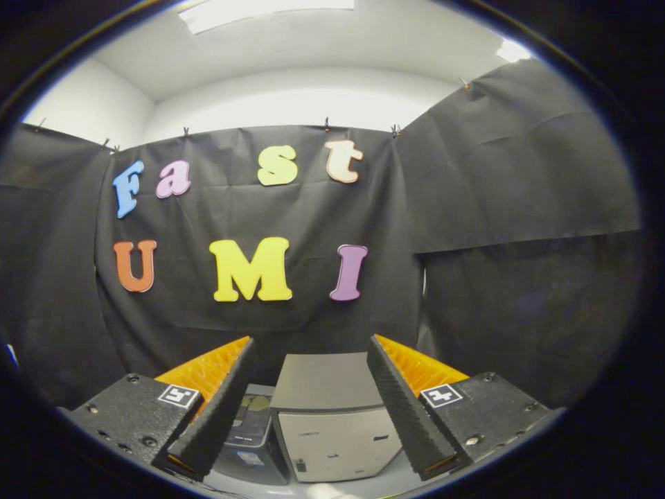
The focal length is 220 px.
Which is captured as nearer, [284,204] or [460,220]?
[460,220]

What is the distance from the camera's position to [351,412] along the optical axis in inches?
14.12

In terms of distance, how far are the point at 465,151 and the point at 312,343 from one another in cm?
113.6

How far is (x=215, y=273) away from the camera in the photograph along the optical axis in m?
0.891

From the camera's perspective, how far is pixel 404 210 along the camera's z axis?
1018 mm

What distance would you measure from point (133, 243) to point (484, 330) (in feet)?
5.265

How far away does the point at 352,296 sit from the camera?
1.006m

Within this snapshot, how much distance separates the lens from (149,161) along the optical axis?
80.3cm

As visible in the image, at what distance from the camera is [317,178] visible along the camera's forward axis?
39.36 inches

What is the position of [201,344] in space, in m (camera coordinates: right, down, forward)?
(-0.637, 0.540, 0.870)

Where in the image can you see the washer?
(332, 423)

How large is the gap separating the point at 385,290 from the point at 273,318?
52.7cm

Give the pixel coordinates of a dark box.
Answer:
[253,434]

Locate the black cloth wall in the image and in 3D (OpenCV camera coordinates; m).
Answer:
[489,208], at (0.500, -0.147, 0.565)

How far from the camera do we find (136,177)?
773mm

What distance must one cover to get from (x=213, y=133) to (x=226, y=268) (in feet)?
2.669

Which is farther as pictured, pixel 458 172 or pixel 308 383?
pixel 458 172

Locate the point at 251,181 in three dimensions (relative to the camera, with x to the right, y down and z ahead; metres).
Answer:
(-0.366, -0.363, 0.937)

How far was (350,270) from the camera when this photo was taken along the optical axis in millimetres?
1000

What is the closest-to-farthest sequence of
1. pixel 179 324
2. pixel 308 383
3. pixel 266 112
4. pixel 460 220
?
1. pixel 308 383
2. pixel 460 220
3. pixel 179 324
4. pixel 266 112
